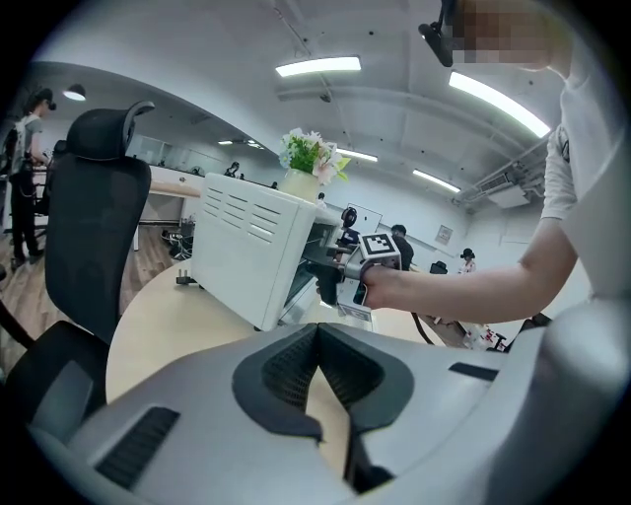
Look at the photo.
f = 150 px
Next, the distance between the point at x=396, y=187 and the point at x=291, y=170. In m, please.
5.03 metres
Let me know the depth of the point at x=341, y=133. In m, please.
3.37 metres
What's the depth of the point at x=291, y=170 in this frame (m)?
0.36 metres
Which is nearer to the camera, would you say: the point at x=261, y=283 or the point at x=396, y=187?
the point at x=261, y=283
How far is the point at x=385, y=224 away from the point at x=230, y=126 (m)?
4.83 metres
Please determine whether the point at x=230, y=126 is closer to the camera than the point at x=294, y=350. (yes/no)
no
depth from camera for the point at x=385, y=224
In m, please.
4.47 metres
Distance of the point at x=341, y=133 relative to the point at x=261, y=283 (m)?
4.62 metres
